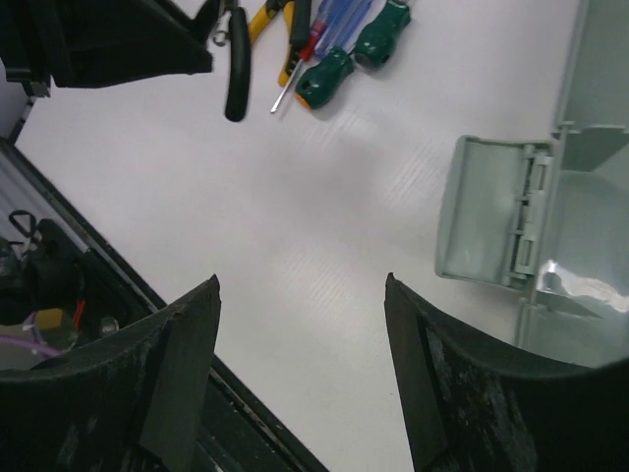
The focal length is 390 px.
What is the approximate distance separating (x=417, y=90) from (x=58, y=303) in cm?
46.7

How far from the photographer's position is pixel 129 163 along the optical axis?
471mm

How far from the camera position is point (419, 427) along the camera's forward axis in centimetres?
10.0

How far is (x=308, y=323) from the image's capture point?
1.233 feet

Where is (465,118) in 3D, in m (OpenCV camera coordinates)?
(0.126, -0.102, 0.327)

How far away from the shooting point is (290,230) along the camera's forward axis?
0.386 metres

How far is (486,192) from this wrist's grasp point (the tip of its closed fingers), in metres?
0.147

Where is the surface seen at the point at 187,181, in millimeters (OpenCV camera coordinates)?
(-147, -64, 436)

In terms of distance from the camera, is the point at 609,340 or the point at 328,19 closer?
the point at 609,340

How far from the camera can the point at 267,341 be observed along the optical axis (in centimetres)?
39.2

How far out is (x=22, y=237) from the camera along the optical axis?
21.28 inches

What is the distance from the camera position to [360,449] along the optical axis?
354mm

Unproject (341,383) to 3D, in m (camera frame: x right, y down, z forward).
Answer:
(0.023, 0.137, 0.362)

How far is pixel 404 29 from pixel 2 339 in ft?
2.085

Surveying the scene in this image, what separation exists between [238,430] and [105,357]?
368 millimetres

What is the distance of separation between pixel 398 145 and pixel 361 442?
27.5 cm

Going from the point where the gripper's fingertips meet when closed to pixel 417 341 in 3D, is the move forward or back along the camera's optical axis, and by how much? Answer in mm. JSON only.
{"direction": "back", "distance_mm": 49}

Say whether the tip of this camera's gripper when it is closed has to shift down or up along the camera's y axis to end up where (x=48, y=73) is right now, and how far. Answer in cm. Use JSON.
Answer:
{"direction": "up", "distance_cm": 10.5}

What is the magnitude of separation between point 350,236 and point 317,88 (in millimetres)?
138

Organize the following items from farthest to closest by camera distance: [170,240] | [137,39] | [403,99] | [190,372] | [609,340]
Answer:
1. [170,240]
2. [403,99]
3. [609,340]
4. [137,39]
5. [190,372]

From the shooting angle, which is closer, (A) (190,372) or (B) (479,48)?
(A) (190,372)

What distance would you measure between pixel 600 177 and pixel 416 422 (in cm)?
28.1

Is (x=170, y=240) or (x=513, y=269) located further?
(x=170, y=240)

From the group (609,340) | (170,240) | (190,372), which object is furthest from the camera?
(170,240)

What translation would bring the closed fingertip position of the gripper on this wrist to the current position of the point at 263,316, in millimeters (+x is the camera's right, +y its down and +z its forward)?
(-48, 60, 245)

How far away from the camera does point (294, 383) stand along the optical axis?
0.380 m

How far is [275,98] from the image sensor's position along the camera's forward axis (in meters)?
0.397
